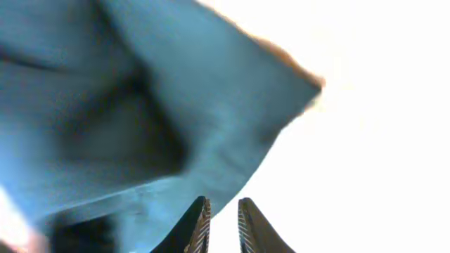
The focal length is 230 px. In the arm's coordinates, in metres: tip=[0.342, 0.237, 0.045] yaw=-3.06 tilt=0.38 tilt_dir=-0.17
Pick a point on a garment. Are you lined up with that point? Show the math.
Garment: at (150, 102)
Going straight down, the gripper lands at: (254, 155)
Gap right in the picture ≈ -0.072 m
Gap up in the picture ≈ 0.028 m
Picture right, in the arm's axes = (cos(yaw), sin(yaw)) = (cos(-3.06), sin(-3.06)) = (-0.997, -0.082)
Picture up, in the arm's axes = (-sin(yaw), cos(yaw)) = (0.082, -0.997)
Move = gap right × picture right + gap up × picture up = -0.072 × (-0.997, -0.082) + 0.028 × (0.082, -0.997) = (0.074, -0.022) m
Target = tip + move = (0.342, 0.237) + (0.074, -0.022) = (0.416, 0.215) m
Length of the move = √(0.074² + (-0.022)²) = 0.077 m
Lined up (within 0.02 m)? 0.077 ≥ 0.02, so no
